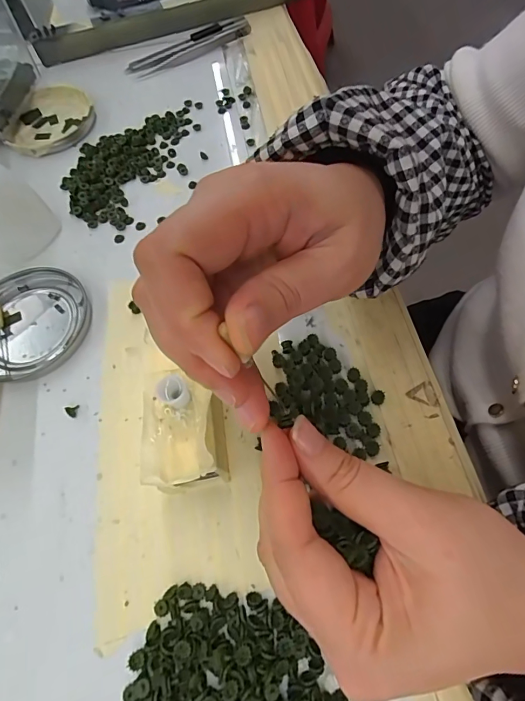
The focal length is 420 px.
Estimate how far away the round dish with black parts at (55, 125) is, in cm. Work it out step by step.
Edges: (7, 128), (92, 128)
Physical size ≈ 7.5 cm
Apparent size = 92 - 7 = 85 px
Depth = focal length * physical size / apparent size = 420 * 7.5 / 85 = 37.1 cm
